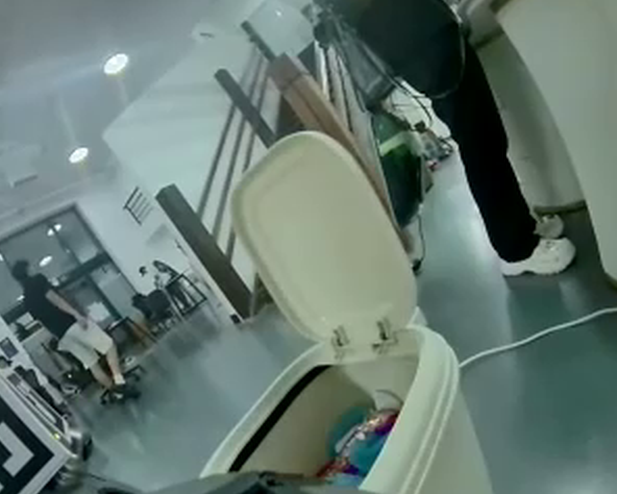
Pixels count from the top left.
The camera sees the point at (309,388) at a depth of 40.1 centimeters.
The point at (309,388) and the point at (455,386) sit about 20.3 centimeters from each other.
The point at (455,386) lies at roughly 26.7 centimeters from the camera.
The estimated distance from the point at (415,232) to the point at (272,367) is 133.1 centimeters.
